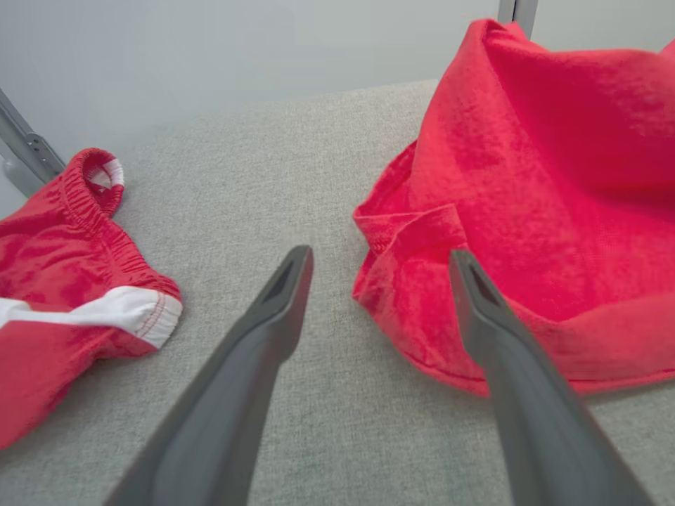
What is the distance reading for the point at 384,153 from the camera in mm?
253

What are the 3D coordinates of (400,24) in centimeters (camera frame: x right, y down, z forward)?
(11.5, -42.3, 60.9)

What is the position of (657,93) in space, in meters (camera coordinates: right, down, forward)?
(0.149, -0.075, 0.140)

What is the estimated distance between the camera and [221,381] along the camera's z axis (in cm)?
6.8

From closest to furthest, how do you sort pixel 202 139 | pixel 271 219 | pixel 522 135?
1. pixel 522 135
2. pixel 271 219
3. pixel 202 139

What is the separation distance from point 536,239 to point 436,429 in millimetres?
94

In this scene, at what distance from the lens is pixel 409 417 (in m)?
0.138

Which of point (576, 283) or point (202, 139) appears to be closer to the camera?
point (576, 283)

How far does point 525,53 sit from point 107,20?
71.3 cm

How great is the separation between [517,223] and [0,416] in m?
0.226

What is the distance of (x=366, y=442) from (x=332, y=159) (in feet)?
0.628

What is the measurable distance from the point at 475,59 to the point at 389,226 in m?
0.101

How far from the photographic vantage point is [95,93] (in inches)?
26.73

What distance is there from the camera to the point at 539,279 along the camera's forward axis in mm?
148

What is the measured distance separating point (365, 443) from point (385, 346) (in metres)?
0.040

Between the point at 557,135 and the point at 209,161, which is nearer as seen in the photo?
the point at 557,135

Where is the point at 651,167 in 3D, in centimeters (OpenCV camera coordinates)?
(16.1, -4.4, 15.8)

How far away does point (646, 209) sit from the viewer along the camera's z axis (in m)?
0.173

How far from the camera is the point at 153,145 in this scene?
33.7 cm

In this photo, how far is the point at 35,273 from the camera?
21.3 centimetres

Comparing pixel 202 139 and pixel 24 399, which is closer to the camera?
pixel 24 399

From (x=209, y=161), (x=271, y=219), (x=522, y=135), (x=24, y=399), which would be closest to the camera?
(x=24, y=399)

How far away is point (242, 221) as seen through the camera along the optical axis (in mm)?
229
